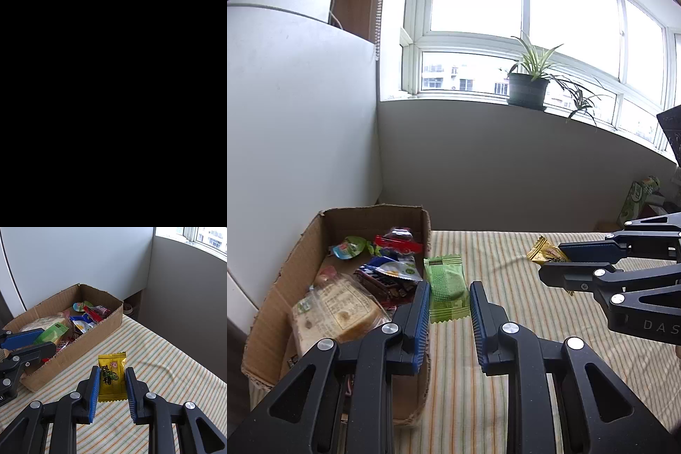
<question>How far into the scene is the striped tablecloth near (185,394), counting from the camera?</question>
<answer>8.1 in</answer>
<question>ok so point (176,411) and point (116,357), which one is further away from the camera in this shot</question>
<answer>point (116,357)</answer>
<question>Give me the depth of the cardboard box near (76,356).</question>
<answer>9.5 in</answer>
